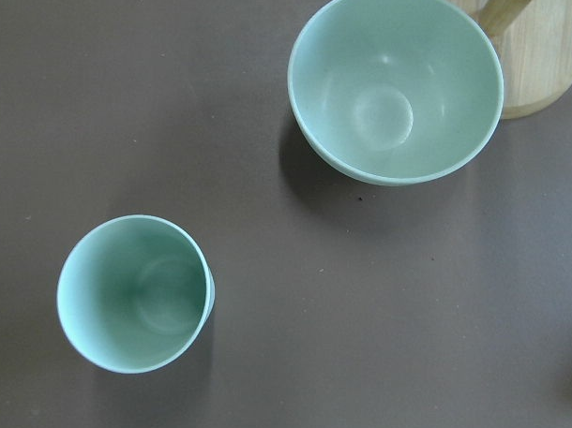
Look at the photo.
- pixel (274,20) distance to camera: 33.6cm
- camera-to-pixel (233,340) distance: 28.9cm
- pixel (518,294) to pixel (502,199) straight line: 6.7cm
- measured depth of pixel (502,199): 31.1cm
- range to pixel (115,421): 27.8cm
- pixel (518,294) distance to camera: 29.8cm
